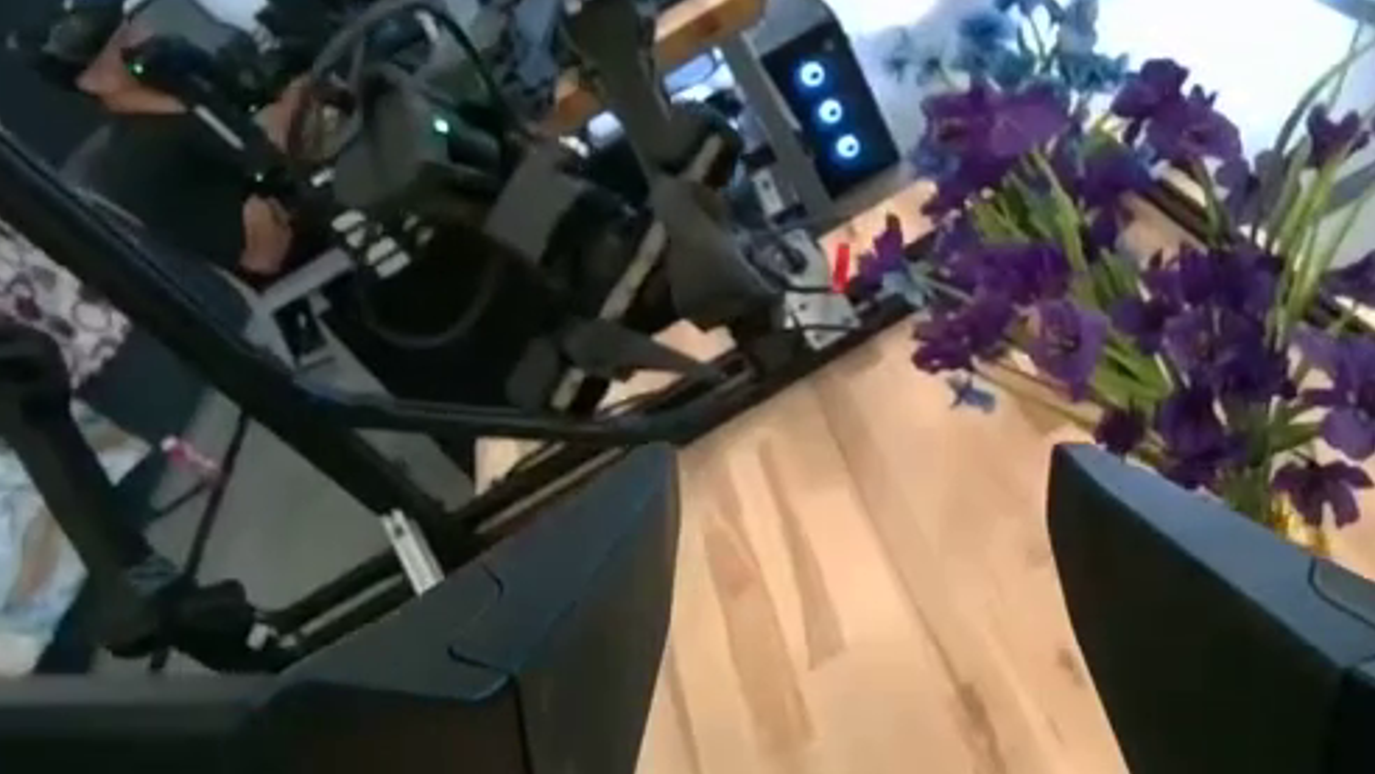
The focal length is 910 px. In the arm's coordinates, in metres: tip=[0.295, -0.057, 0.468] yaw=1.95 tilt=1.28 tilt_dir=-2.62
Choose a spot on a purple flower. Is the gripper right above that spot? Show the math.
Purple flower: pixel (1323, 484)
Spot straight below the gripper: below the image
Gap right in the image ~ 0.084 m
Gap up in the image ~ 0.128 m
Image right, in the arm's axes = (cos(yaw), sin(yaw)) = (cos(1.95), sin(1.95)) = (-0.370, 0.929)
Image up, in the arm's axes = (-sin(yaw), cos(yaw)) = (-0.929, -0.370)
Move = gap right * image right + gap up * image up = 0.084 * (-0.370, 0.929) + 0.128 * (-0.929, -0.370) = (-0.150, 0.031) m
Goal = tip + move = (0.295, -0.057) + (-0.150, 0.031) = (0.145, -0.026) m
Length of the move = sqrt((-0.150)**2 + 0.031**2) = 0.153 m
Lined up (within 0.02 m)? 0.153 >= 0.02, so no
